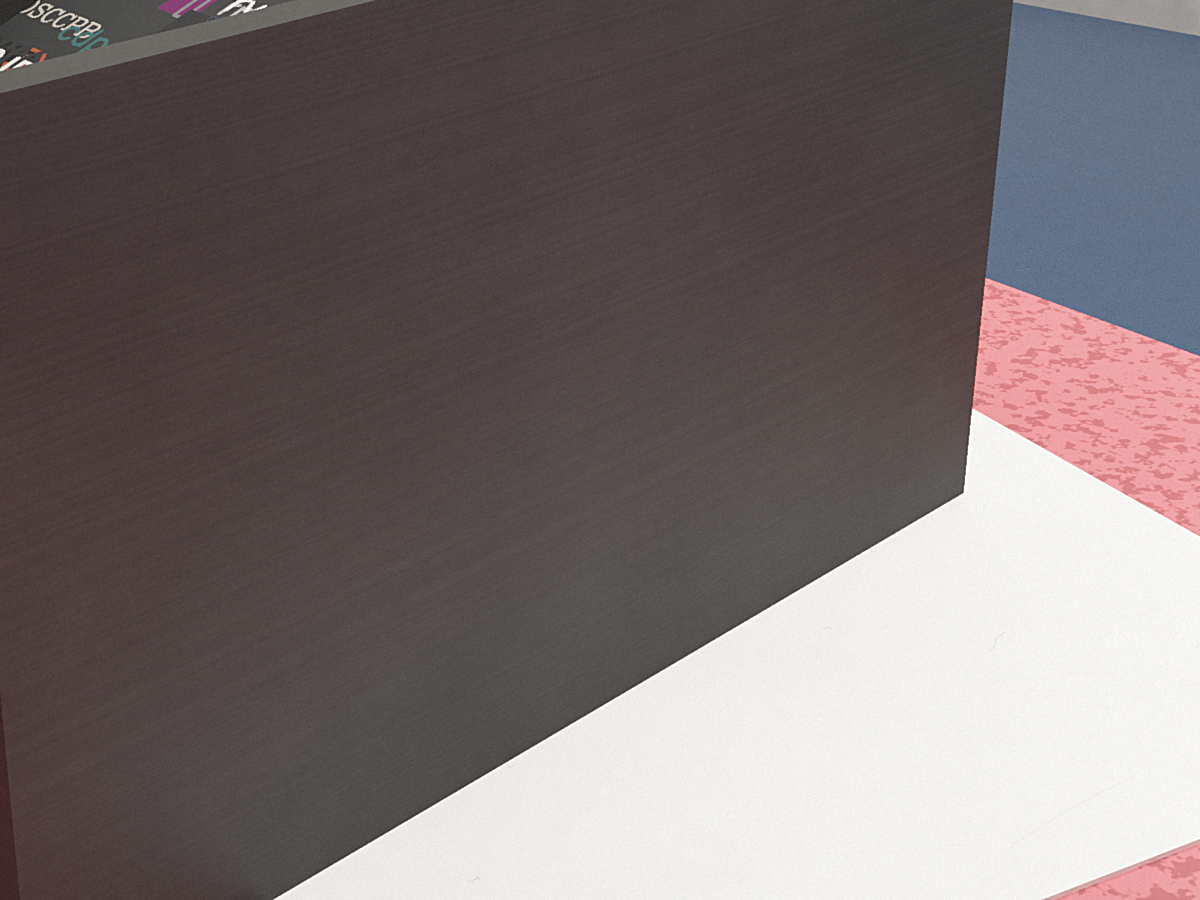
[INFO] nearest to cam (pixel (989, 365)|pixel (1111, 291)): pixel (989, 365)
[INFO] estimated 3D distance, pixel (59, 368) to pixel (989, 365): 38.7 cm
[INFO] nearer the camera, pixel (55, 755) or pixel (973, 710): pixel (55, 755)
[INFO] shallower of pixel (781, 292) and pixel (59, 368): pixel (59, 368)
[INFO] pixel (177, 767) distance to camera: 42.6 cm
